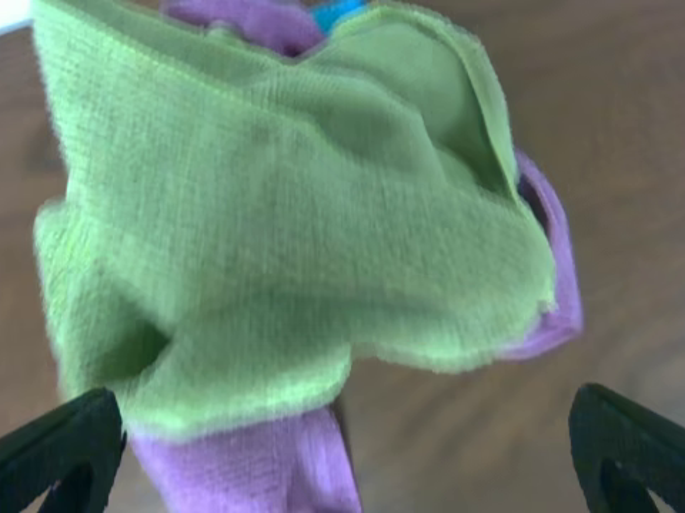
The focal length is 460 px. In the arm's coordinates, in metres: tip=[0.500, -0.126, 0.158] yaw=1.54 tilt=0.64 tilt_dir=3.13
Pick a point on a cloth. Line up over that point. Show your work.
Cloth: pixel (291, 228)
Going straight down, the gripper lands at: (342, 380)
Offset right in the image ~ -0.016 m
Offset up in the image ~ 0.053 m
Image right, in the arm's axes = (cos(yaw), sin(yaw)) = (cos(1.54), sin(1.54)) = (0.031, 1.000)
Image up, in the arm's axes = (-sin(yaw), cos(yaw)) = (-1.000, 0.031)
Move = offset right * image right + offset up * image up = -0.016 * (0.031, 1.000) + 0.053 * (-1.000, 0.031) = (-0.053, -0.014) m
Target = tip + move = (0.500, -0.126) + (-0.053, -0.014) = (0.447, -0.140) m
Distance to move = sqrt((-0.053)**2 + (-0.014)**2) = 0.055 m
Lined up already (within 0.02 m)? 0.055 >= 0.02, so no
